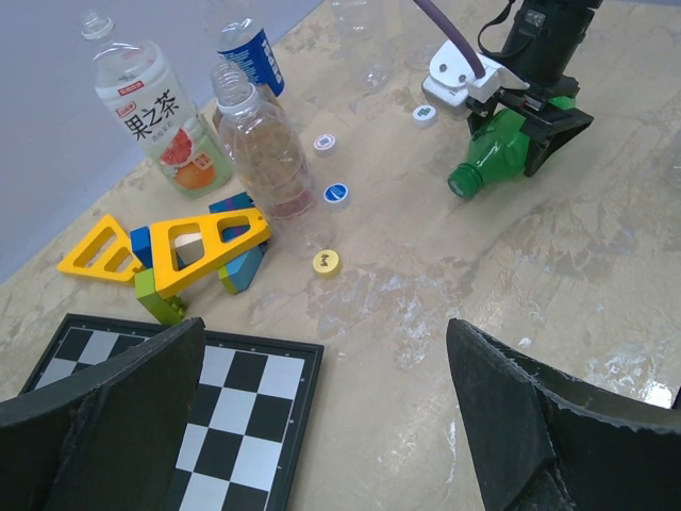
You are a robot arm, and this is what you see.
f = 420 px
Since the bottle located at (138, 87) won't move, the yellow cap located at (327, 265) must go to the left in the image to meet it.
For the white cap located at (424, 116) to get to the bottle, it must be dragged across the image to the left.
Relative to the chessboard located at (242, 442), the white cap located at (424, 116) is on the right in the image.
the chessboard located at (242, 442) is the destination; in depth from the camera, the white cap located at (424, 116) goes closer
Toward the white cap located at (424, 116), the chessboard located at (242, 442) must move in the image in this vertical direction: up.
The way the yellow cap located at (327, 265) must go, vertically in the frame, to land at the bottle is up.
